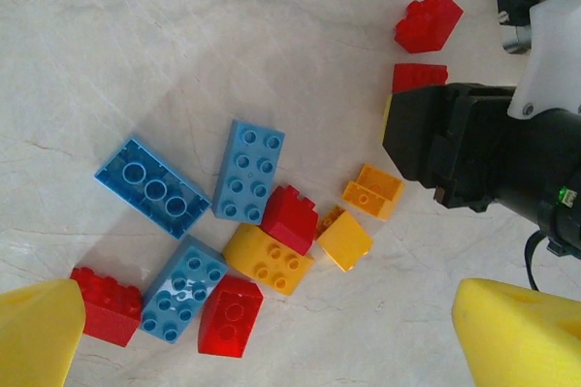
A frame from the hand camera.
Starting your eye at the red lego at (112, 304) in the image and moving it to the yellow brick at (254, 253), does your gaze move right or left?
Right
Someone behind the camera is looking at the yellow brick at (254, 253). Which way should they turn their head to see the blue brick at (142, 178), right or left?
Left
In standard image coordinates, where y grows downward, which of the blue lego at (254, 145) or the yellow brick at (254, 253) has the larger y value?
The yellow brick
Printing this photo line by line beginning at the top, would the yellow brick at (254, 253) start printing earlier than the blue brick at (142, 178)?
No
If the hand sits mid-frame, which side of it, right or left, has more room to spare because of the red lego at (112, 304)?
Right
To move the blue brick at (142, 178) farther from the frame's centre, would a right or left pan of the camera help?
Right
